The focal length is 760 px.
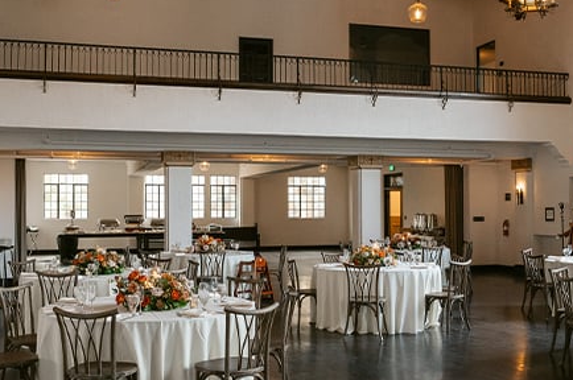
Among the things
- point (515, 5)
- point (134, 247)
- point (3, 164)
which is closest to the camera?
point (515, 5)

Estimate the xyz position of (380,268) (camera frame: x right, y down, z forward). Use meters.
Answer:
(1.20, 1.00, 9.62)

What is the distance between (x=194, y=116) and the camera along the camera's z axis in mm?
13712

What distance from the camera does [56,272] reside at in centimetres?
892

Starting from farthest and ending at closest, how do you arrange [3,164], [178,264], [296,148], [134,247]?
[134,247] → [3,164] → [296,148] → [178,264]

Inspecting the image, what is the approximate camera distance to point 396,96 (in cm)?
1448

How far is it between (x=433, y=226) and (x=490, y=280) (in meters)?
5.01

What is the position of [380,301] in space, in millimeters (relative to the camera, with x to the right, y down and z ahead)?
(1169, 1380, 9352)

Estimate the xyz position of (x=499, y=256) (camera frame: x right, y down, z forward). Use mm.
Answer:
(5136, 1614, 17927)

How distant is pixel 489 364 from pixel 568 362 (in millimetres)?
804

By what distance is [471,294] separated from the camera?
12672mm

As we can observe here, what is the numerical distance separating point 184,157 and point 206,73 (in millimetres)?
3367

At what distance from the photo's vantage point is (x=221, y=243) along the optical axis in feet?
43.3

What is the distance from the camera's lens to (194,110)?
13.7 meters

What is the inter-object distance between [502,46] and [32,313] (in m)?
12.8

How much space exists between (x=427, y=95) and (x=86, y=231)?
13.4 meters

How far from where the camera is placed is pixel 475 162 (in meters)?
17.1

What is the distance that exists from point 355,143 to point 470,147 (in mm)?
2645

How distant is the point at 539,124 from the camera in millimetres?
15157

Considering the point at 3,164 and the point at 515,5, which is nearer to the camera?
the point at 515,5

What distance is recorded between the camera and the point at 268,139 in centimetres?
1483

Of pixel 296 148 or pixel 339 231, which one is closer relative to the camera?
pixel 296 148

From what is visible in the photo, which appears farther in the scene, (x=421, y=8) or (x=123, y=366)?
(x=421, y=8)
